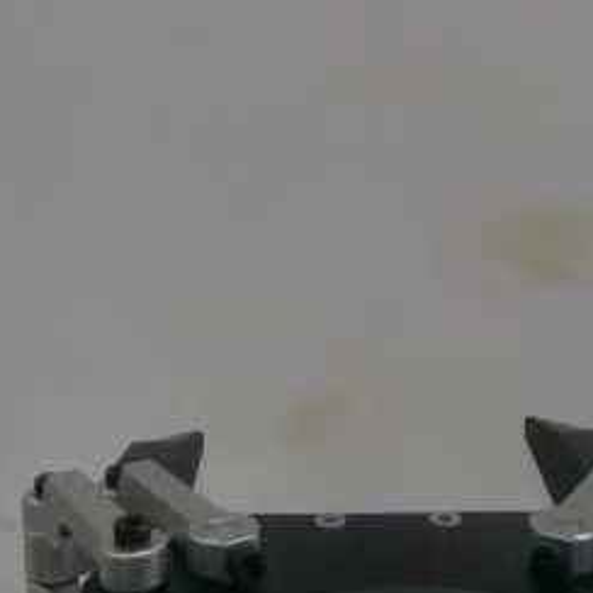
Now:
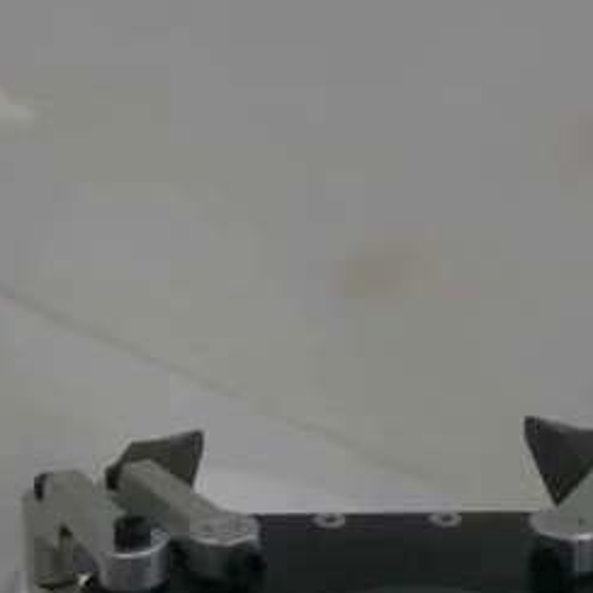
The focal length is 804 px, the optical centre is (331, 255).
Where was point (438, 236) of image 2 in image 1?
[367, 370]
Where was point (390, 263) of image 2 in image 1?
[326, 405]
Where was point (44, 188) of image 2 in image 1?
out of view
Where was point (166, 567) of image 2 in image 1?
on the gripper
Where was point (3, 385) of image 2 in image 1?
out of view
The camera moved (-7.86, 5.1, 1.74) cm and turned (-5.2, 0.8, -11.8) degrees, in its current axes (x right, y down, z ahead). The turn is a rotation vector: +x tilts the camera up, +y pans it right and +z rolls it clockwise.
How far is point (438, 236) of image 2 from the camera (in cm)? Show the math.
Match in image 1: (367, 370)
Lens distortion: small
Corrected for the turn = (367, 370) rotated by (5.2, -0.8, 11.8) degrees = (339, 300)
Disparity in x = 339 - 438 = -99 px
Pixels from centre = 339 - 331 = 8 px
Depth = (focal length * move right - pixels from centre * move ahead) / disparity = (804 * (-7.86) - 8 * 1.74) / (-99) = (-6319.44 - 13.92) / (-99) = -6333.36 / (-99) = 64.0 cm
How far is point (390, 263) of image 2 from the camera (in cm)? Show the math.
Match in image 1: (326, 405)
Lens distortion: small
Corrected for the turn = (326, 405) rotated by (5.2, -0.8, 11.8) degrees = (292, 326)
Disparity in x = 292 - 390 = -98 px
Pixels from centre = 292 - 331 = -39 px
Depth = (focal length * move right - pixels from centre * move ahead) / disparity = (804 * (-7.86) - (-39) * 1.74) / (-98) = (-6319.44 - (-67.86)) / (-98) = -6251.58 / (-98) = 63.8 cm
